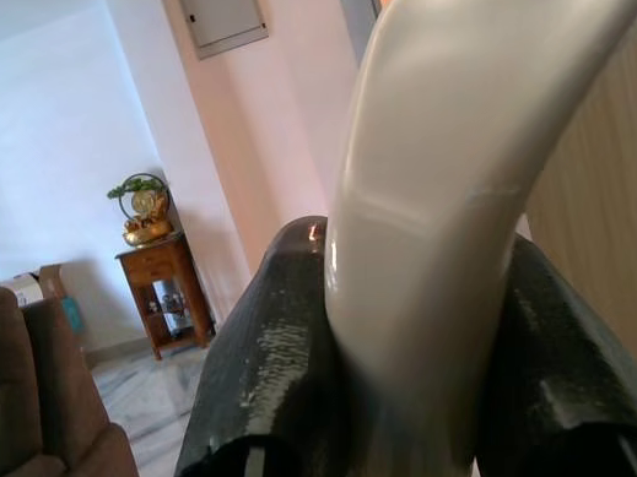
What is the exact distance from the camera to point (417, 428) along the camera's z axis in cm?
6.4

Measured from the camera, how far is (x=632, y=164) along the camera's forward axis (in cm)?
100.5

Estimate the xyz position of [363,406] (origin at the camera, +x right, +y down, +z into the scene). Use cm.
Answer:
(0.6, 2.1, 6.3)

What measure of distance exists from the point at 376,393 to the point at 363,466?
0.040ft

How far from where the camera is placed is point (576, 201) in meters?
1.037

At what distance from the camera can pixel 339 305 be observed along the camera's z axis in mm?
61

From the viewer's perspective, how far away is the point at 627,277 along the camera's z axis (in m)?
1.064

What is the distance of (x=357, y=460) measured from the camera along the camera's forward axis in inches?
2.63

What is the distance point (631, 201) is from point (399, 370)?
115.4 centimetres

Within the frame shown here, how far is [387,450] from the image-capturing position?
2.57 inches

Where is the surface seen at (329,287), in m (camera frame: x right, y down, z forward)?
(0.001, 0.006, 0.061)

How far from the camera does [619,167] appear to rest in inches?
39.74

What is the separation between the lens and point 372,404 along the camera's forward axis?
0.063 metres

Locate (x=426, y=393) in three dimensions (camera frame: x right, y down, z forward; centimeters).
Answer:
(1.3, 1.9, 6.2)
